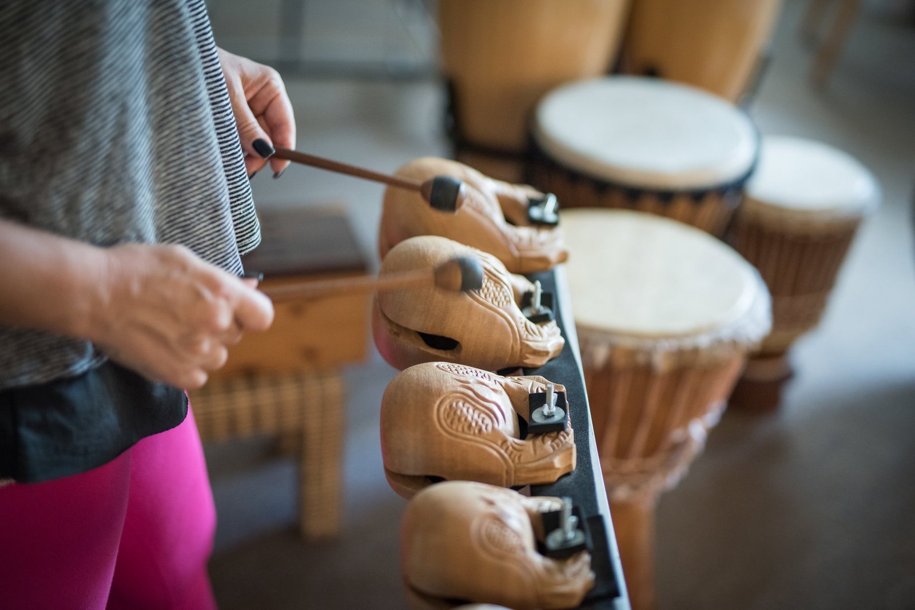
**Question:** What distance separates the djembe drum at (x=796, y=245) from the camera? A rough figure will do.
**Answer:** approx. 184 cm

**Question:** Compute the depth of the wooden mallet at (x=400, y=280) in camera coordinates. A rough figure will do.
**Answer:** approx. 81 cm

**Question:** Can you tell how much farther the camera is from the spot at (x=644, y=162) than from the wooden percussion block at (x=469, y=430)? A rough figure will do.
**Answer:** approx. 78 cm

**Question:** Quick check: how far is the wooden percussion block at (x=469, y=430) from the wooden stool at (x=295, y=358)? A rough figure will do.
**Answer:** approx. 69 cm

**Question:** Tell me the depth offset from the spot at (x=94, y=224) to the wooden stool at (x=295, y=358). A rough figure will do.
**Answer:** approx. 74 cm

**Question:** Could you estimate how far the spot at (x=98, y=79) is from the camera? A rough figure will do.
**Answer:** approx. 73 cm

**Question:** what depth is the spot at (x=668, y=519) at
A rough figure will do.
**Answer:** approx. 174 cm

